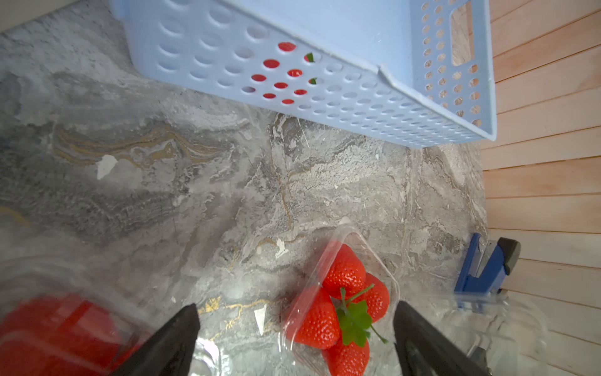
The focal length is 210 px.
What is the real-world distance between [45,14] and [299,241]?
0.19 metres

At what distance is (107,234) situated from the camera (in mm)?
109

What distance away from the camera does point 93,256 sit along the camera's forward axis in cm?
10.5

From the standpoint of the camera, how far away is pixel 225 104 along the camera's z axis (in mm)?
146

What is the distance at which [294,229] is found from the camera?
0.570ft

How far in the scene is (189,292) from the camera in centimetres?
12.9

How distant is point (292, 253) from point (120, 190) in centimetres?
11.8

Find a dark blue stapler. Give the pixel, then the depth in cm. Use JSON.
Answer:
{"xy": [484, 270], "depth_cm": 34.2}

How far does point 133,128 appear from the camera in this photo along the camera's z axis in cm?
11.7

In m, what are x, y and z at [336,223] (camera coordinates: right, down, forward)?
(0.039, 0.028, 0.200)

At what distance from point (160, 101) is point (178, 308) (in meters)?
0.12

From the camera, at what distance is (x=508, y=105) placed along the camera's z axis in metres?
0.47

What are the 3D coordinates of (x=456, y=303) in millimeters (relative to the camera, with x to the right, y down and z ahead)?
(263, 169, 342)

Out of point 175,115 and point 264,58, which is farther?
point 175,115

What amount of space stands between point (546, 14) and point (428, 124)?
505 mm

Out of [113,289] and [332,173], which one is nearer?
[113,289]

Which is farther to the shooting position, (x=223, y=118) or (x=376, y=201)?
(x=376, y=201)

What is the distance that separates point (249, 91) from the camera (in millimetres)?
131
